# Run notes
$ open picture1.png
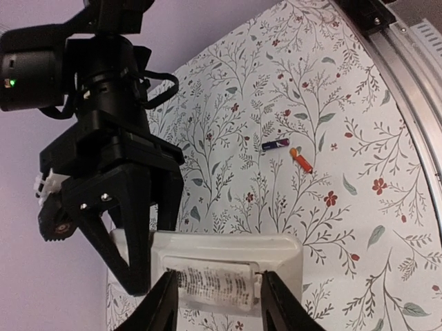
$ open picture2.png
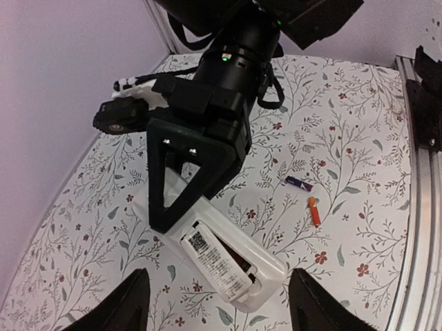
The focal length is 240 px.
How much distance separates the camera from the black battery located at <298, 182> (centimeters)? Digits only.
34.7
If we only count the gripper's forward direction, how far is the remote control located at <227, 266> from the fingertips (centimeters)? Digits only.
4.5
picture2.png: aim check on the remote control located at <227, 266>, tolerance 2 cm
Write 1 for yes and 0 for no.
0
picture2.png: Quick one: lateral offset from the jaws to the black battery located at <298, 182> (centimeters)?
12.1 to the right
